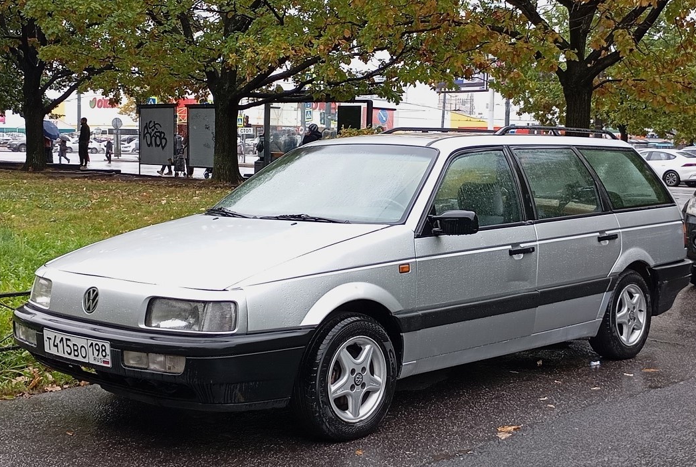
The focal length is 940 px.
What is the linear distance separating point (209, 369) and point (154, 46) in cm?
1871

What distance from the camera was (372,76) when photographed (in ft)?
75.0

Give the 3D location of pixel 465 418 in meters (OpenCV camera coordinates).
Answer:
(0.66, 1.04, 5.25)

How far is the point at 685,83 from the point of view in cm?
1450

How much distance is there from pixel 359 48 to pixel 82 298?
595 inches

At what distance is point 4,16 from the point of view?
26.8 m

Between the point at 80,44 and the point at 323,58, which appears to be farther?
the point at 80,44

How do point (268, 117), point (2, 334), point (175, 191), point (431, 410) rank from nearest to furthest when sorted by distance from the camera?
point (431, 410) < point (2, 334) < point (175, 191) < point (268, 117)

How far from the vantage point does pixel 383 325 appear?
16.5ft

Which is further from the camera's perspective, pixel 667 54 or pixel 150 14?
pixel 150 14

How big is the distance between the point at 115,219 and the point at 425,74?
7.49 m

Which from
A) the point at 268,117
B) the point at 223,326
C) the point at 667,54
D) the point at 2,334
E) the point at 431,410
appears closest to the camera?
the point at 223,326

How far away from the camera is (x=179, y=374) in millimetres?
4236

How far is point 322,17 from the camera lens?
1803 cm

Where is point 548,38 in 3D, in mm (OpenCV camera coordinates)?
(2996, -2911, 13935)

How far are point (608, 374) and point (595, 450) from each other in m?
1.75

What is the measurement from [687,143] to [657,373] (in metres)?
66.7

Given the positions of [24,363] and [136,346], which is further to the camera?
[24,363]

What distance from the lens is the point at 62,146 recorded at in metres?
43.1

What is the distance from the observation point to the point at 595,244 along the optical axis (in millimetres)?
6328

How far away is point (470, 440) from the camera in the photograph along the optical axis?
484cm

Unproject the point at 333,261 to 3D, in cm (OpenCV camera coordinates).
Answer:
(-7, 14, 465)

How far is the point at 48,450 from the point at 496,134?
11.1 ft
